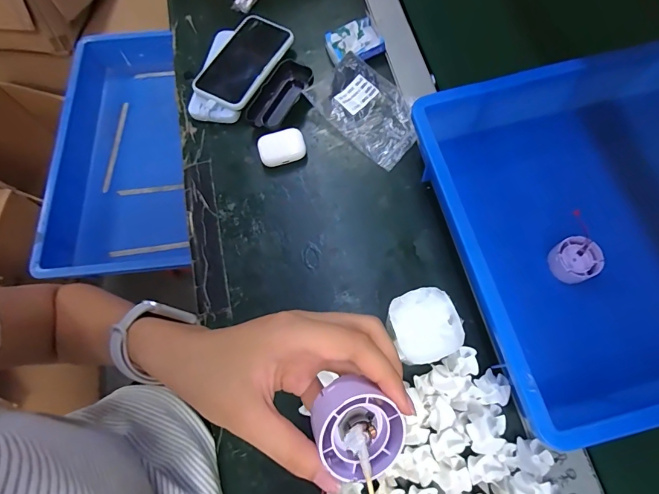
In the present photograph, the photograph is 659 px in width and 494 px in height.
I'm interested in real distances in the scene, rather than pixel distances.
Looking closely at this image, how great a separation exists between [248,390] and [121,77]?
3.135ft

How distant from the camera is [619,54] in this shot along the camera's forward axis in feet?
1.343

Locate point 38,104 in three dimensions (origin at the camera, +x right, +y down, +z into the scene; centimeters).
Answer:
(-87.9, -43.4, 119.4)

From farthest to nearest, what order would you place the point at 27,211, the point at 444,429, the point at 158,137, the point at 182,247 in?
the point at 27,211
the point at 158,137
the point at 182,247
the point at 444,429

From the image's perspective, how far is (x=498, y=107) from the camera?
1.446 ft

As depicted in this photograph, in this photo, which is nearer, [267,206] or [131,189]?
[267,206]

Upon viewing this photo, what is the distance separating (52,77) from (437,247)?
129.5 centimetres

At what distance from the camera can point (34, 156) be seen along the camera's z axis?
1253 millimetres

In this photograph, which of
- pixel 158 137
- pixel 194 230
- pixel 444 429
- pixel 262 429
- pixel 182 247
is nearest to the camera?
pixel 262 429

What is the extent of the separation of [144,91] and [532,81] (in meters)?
0.849

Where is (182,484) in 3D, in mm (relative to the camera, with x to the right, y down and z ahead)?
(-165, 269, 432)

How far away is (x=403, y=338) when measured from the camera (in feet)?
1.120

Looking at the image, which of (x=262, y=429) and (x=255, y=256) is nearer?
(x=262, y=429)

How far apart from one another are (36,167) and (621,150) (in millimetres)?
1556

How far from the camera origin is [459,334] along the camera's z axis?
1.100 ft

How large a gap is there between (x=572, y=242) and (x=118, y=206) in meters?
0.829

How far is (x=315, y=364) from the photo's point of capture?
241 millimetres

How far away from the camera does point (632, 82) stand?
17.22 inches

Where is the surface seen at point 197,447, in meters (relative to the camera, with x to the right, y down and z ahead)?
(-0.162, 0.248, 0.470)

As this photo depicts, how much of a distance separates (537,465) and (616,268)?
242mm

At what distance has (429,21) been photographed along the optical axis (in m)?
1.324

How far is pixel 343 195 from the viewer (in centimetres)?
46.7

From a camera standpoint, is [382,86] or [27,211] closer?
[382,86]
